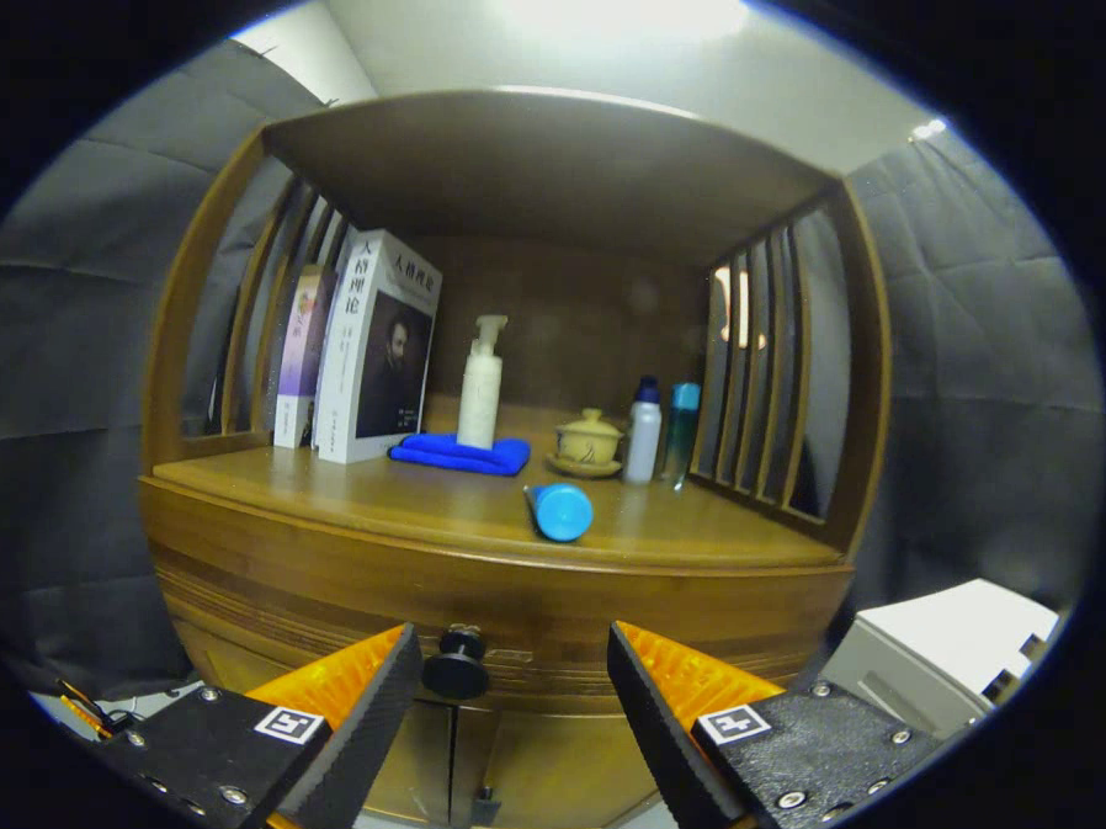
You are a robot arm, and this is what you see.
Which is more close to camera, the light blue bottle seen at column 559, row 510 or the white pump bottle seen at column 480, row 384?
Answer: That would be the light blue bottle.
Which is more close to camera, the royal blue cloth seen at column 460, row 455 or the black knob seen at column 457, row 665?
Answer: That would be the black knob.
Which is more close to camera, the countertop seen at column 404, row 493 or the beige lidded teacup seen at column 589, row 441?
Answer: That would be the countertop.
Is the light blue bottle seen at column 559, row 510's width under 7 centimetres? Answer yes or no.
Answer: yes
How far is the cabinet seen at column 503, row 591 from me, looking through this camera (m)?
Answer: The camera is 0.21 metres from the cabinet seen at column 503, row 591.
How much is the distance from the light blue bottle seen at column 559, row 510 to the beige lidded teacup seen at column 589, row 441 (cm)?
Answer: Best guess: 23 centimetres.
